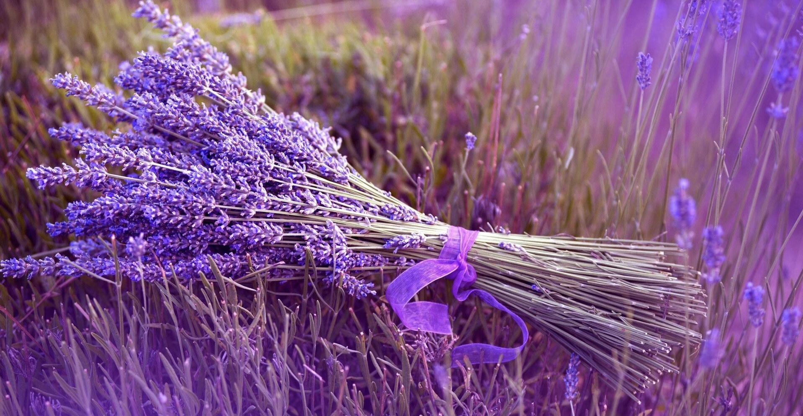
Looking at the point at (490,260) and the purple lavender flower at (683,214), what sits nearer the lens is the purple lavender flower at (683,214).
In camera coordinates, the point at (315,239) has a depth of 53.7 centimetres.
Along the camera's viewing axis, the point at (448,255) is 56.4 centimetres out.
